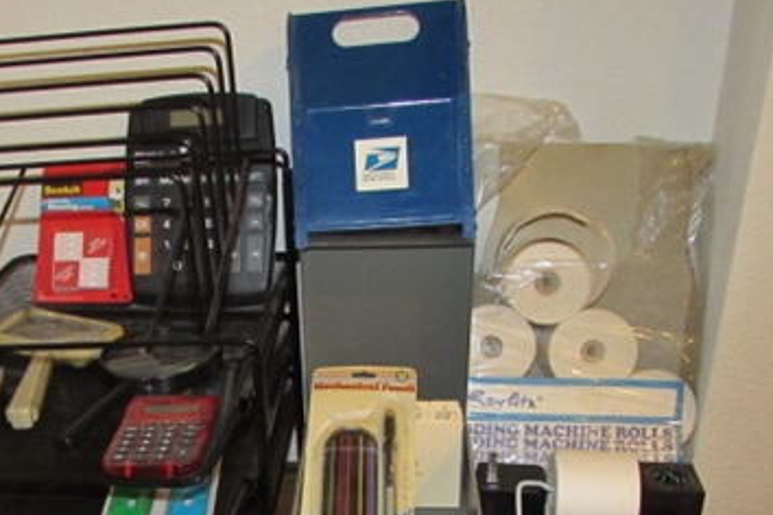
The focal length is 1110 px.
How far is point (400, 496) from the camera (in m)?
0.802
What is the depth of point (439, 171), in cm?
88.0
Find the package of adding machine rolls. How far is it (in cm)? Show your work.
Location: (590, 304)
Opposite edges: (542, 463), (629, 142)
Size in the image = sqrt((629 - 542)^2 + (463 - 142)^2) = 333 px
True size: about 28.2 cm
Distance from the camera = focal length * true size / size in the image = 1110 * 28.2 / 333 = 94.0 cm
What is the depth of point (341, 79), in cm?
89.1
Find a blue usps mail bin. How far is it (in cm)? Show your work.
Location: (381, 121)
Opposite edges: (378, 228), (385, 7)
Size in the image = sqrt((385 - 378)^2 + (228 - 7)^2) = 221 px
True size: about 17.6 cm
Distance from the camera = focal length * true size / size in the image = 1110 * 17.6 / 221 = 88.4 cm
